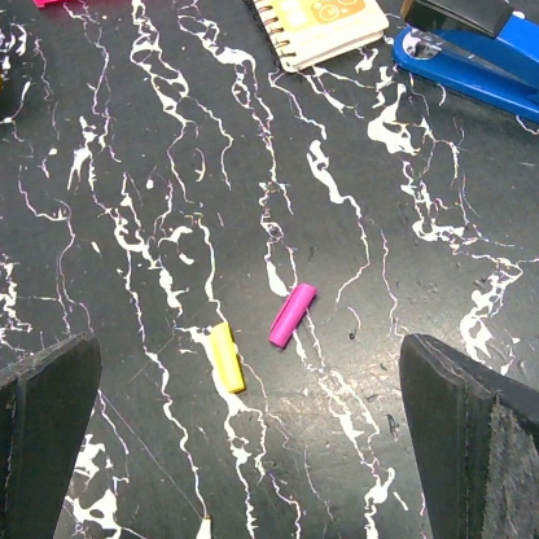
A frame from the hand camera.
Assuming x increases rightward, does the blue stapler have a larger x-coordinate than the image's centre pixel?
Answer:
yes
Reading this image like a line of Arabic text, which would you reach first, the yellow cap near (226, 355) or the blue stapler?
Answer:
the blue stapler
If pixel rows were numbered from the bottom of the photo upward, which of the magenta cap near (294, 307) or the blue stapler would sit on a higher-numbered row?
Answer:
the blue stapler
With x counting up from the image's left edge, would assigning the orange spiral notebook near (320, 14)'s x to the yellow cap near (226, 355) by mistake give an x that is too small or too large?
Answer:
too large
